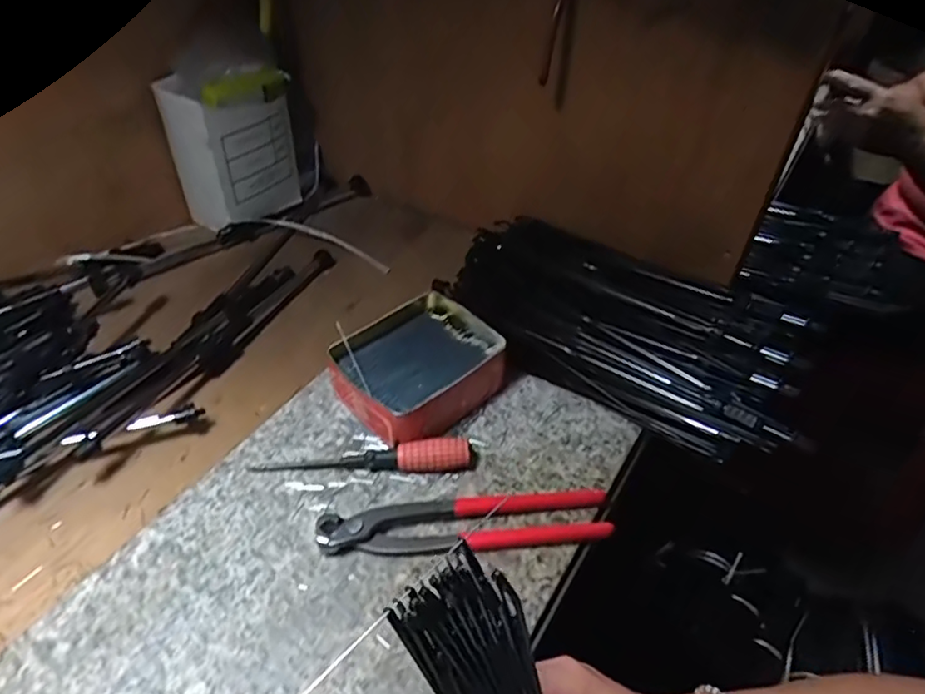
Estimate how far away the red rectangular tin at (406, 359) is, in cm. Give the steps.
Edge pixels: (348, 408), (494, 329)
Actual size ≈ 13.8 cm
Apparent size = √((494 - 348)² + (408 - 329)²) = 166 px
Focal length ≈ 600 px
Distance = focal length · actual size / apparent size = 600 · 13.8 / 166 = 49.9 cm
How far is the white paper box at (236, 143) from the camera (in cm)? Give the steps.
Edge pixels: (171, 73), (218, 231)
Actual size ≈ 18.6 cm
Apparent size = √((218 - 171)² + (231 - 73)²) = 165 px
Distance = focal length · actual size / apparent size = 600 · 18.6 / 165 = 67.6 cm
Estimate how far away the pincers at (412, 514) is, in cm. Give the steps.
Edge pixels: (315, 535), (603, 503)
Actual size ≈ 19.7 cm
Apparent size = √((603 - 315)² + (535 - 503)²) = 290 px
Distance = focal length · actual size / apparent size = 600 · 19.7 / 290 = 40.8 cm
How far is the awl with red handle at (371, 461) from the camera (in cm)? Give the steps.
Edge pixels: (253, 466), (472, 465)
Actual size ≈ 16.1 cm
Apparent size = √((472 - 253)² + (466 - 465)²) = 219 px
Distance = focal length · actual size / apparent size = 600 · 16.1 / 219 = 44.1 cm
